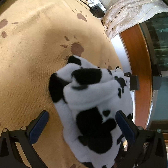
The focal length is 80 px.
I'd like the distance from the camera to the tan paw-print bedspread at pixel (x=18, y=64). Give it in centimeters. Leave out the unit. 8.0
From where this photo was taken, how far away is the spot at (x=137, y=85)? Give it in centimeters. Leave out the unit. 34.4
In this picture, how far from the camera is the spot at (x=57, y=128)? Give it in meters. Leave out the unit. 0.114
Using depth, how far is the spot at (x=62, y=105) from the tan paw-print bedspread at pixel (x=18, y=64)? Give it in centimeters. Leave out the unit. 8.8
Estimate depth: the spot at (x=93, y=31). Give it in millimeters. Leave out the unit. 214
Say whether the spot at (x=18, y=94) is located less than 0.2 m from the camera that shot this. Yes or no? yes
